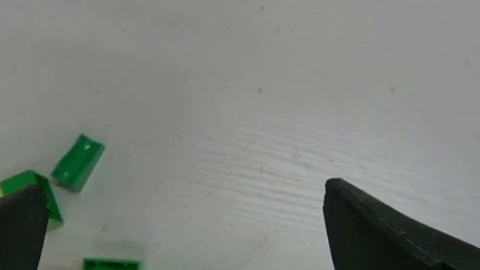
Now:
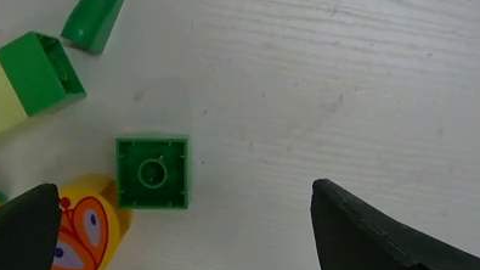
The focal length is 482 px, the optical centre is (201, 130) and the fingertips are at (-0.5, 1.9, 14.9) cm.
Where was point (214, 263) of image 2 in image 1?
out of view
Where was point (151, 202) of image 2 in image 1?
out of view
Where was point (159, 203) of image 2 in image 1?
out of view
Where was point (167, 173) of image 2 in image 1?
out of view
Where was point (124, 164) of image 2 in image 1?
out of view
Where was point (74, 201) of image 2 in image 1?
out of view
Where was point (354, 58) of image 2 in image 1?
[275, 207]
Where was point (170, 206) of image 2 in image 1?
out of view
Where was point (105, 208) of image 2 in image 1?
out of view
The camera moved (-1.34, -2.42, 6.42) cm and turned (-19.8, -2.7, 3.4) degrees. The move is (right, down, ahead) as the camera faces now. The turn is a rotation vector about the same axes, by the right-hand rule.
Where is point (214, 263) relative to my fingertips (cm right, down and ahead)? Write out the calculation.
Same point in image 1: out of view, so can't triangulate
Depth ≈ 24.0 cm
Right of the camera = (x − centre x) × depth / focal length = (214 − 201) × 24.0 / 482 = 0.6 cm
Down from the camera = (y − centre y) × depth / focal length = (263 − 130) × 24.0 / 482 = 6.6 cm
From the fingertips = (right, down, depth) − fingertips = (0.6, 6.6, 24.0) − (-0.5, 1.9, 14.9) = (1.1, 4.7, 9.1) cm
Between the fingers? no
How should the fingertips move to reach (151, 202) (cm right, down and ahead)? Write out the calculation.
Same point in image 1: out of view, so can't triangulate
Depth ≈ 21.8 cm
Right of the camera = (x − centre x) × depth / focal length = (151 − 201) × 21.8 / 482 = -2.3 cm
Down from the camera = (y − centre y) × depth / focal length = (202 − 130) × 21.8 / 482 = 3.3 cm
From the fingertips = (right, down, depth) − fingertips = (-2.3, 3.3, 21.8) − (-0.5, 1.9, 14.9) = (-1.8, 1.4, 6.9) cm
Between the fingers? no
